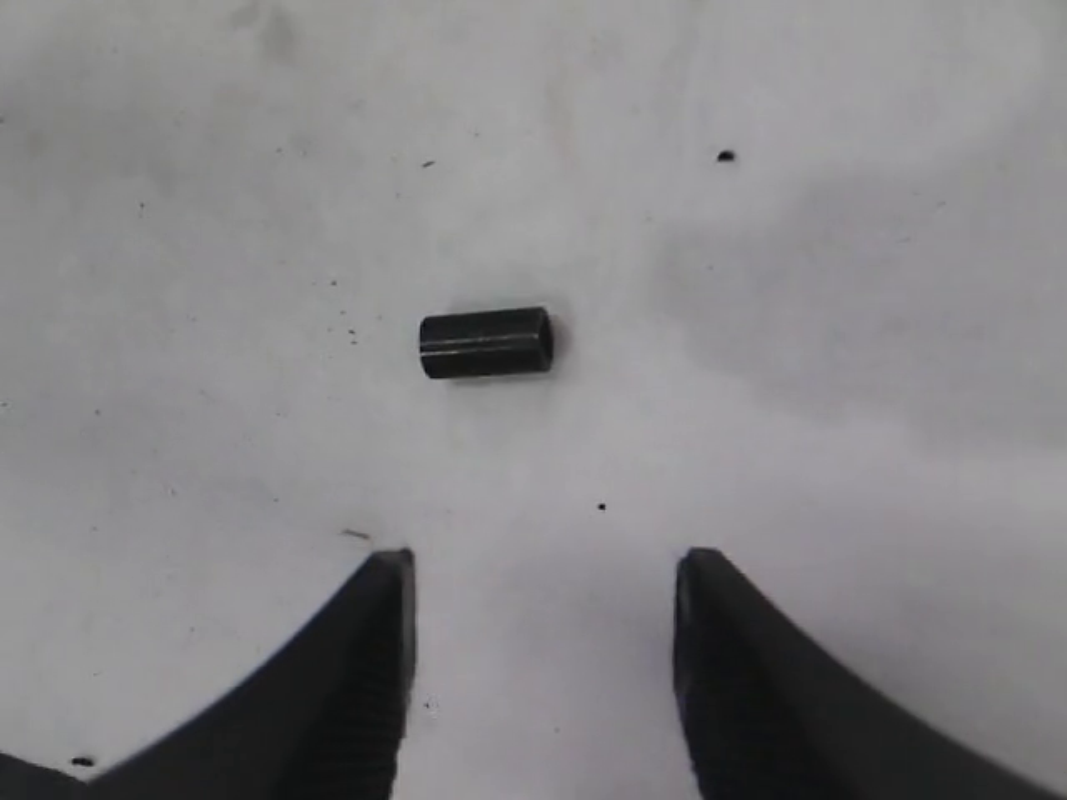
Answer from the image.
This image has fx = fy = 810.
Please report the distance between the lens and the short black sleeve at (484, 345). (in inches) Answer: I'd say 8.8 inches.
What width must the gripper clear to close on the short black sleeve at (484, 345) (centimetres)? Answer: About 1.8 centimetres across.
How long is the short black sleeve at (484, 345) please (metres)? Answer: About 0.038 metres, I think.
